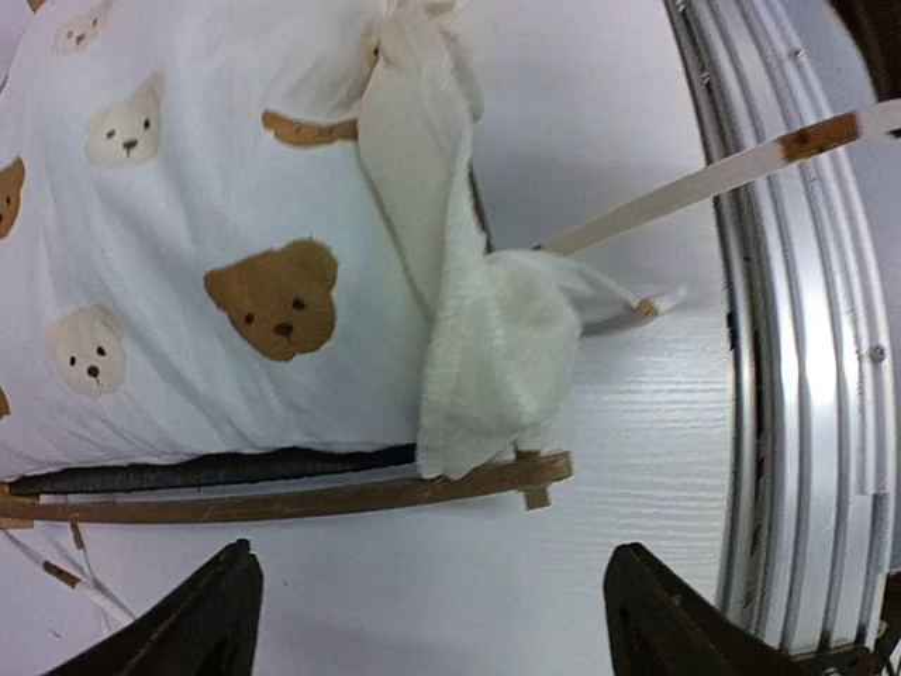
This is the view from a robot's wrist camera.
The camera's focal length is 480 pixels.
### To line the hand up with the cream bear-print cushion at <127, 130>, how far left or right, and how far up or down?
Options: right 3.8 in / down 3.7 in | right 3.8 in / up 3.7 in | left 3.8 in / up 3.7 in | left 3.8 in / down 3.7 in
left 3.8 in / up 3.7 in

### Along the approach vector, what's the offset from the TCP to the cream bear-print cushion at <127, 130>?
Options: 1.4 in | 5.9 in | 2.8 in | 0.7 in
2.8 in

